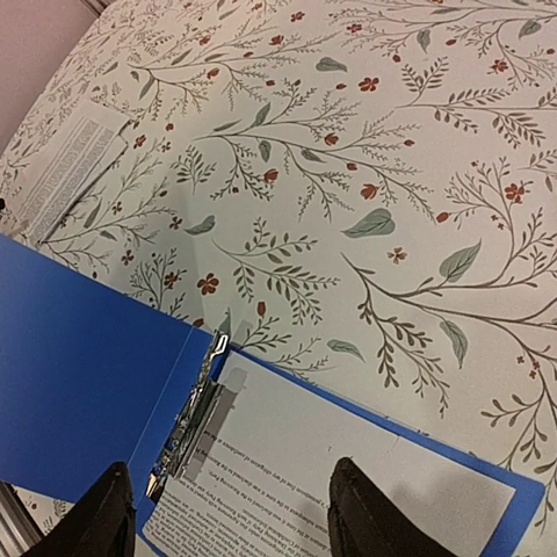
After mirroring the image left-to-right, is the clip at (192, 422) on the left or right side? Answer: right
For someone standing behind the camera and looking the same way, is the clip to their right or left? Answer: left
